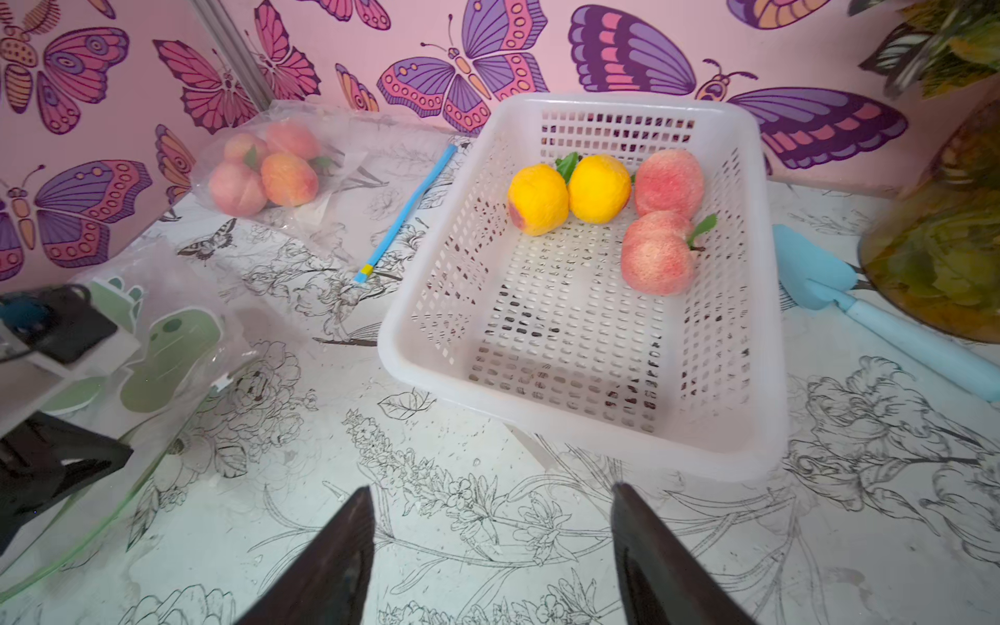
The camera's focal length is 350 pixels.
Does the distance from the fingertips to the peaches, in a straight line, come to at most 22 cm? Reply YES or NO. NO
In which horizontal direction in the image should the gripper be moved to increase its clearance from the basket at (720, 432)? left
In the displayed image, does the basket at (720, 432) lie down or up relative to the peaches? down
